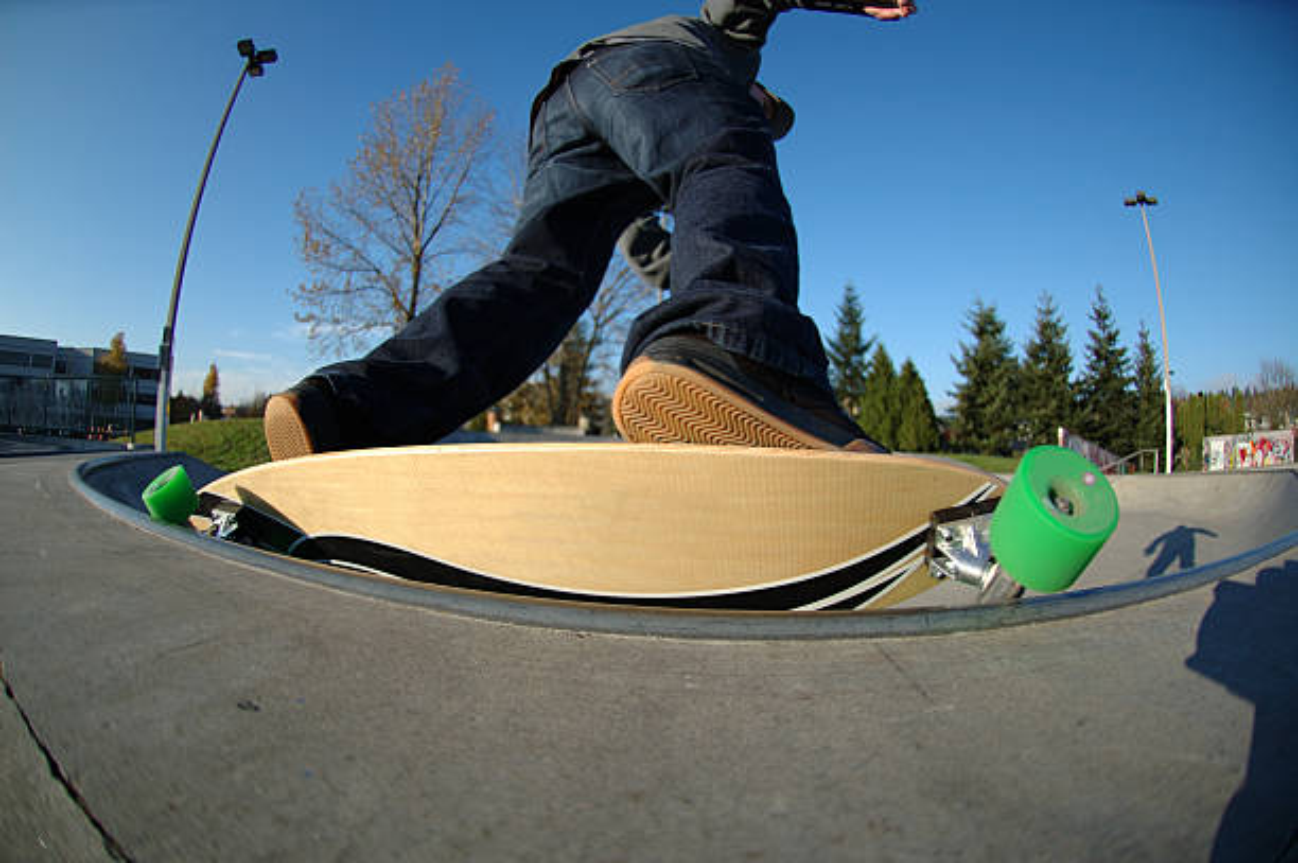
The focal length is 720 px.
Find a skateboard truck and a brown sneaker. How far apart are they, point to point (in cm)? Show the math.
Skateboard truck: pixel (968, 550), depth ≈ 56.4 cm
Brown sneaker: pixel (726, 401), depth ≈ 70.5 cm
Offset across the image ≈ 21.3 cm
Depth offset = 70.5 - 56.4 = 14.1 cm
Straight-line distance = sqrt(offset across the image^2 + depth offset^2) = sqrt(21.3^2 + 14.1^2) = 25.5 cm
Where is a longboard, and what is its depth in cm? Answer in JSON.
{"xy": [618, 520], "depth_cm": 62.9}
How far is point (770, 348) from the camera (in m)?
0.753
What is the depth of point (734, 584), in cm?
64.4
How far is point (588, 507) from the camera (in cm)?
63.5
